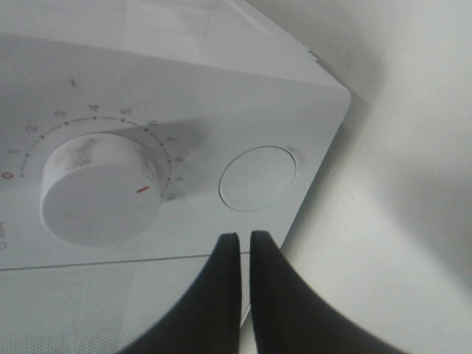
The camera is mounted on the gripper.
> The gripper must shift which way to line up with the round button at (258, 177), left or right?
right
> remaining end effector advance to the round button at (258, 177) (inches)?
1.8
